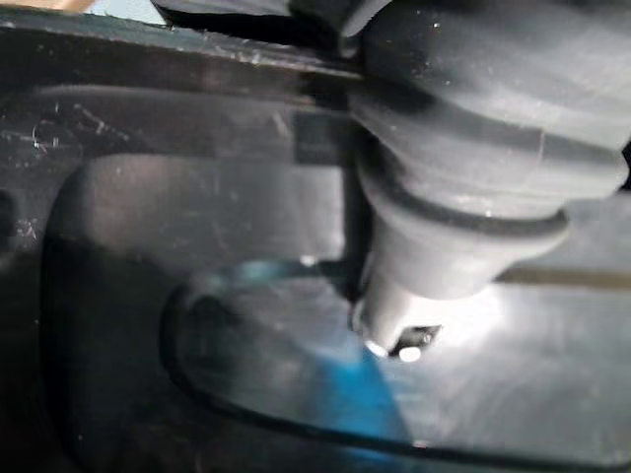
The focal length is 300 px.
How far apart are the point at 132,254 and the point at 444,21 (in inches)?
4.46

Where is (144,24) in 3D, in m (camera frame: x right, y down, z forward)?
(-0.040, -0.049, 0.066)

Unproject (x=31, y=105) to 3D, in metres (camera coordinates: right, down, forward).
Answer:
(-0.083, -0.039, 0.083)

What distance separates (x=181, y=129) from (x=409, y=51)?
66mm

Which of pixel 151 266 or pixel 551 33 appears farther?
pixel 151 266

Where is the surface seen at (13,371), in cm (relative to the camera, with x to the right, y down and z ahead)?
(-10.9, 4.4, 10.3)

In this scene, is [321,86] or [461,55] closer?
[461,55]

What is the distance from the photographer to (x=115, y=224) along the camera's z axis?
0.332 feet

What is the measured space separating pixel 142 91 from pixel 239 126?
0.087 ft

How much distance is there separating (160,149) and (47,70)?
0.099 feet

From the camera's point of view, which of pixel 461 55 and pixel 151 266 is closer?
pixel 461 55

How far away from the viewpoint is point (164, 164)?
9.7 cm

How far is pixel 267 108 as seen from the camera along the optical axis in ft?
0.291

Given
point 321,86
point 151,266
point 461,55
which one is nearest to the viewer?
point 461,55

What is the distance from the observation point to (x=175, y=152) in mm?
92

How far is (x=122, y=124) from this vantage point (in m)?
0.088

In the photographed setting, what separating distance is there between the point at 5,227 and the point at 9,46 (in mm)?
54

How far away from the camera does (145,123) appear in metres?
0.088

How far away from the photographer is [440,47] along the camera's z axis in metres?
0.062

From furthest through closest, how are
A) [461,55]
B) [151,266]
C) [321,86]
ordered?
[151,266] → [321,86] → [461,55]

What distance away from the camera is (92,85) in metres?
0.081

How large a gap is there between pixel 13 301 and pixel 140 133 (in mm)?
71

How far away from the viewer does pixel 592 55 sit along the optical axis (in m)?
0.080
